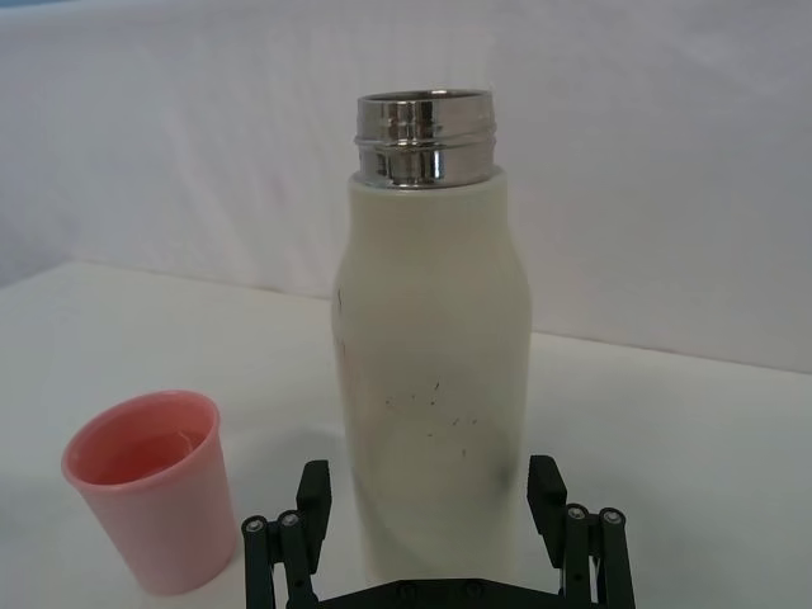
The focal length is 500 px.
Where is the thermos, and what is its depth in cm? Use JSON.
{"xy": [432, 367], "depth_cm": 14.4}
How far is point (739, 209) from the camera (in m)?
0.348
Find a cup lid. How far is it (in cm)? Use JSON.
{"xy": [154, 490], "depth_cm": 21.1}
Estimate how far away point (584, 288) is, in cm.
42.2
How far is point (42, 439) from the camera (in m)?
0.363
